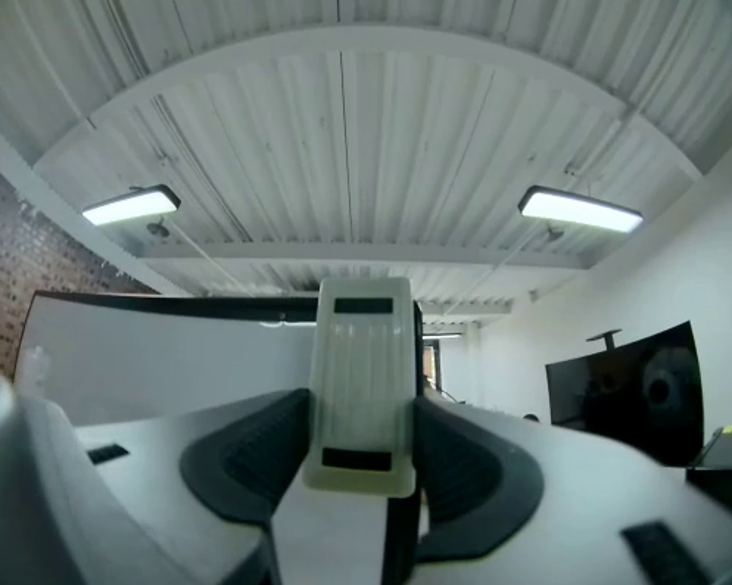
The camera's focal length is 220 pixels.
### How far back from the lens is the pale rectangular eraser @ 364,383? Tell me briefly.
0.10 m from the camera.

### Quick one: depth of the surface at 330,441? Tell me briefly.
About 0.10 m from the camera.

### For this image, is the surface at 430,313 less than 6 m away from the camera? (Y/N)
Y

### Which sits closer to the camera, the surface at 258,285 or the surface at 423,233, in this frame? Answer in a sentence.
That's the surface at 423,233.

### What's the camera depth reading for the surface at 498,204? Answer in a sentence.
It's 1.61 m away.

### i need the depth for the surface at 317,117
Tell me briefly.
1.01 m from the camera.

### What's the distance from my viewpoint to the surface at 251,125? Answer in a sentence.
It's about 1.02 m away.

